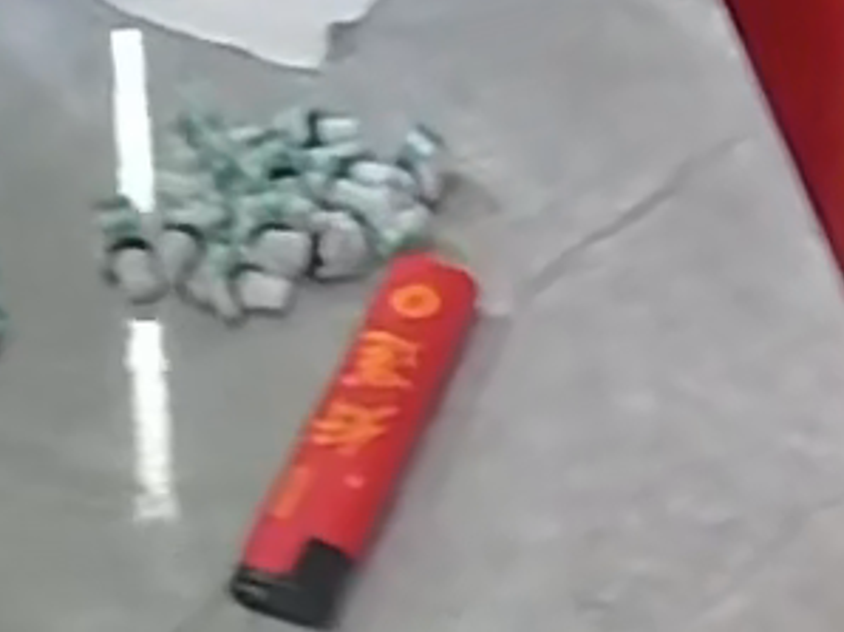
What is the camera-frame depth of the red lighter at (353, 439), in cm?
29.2
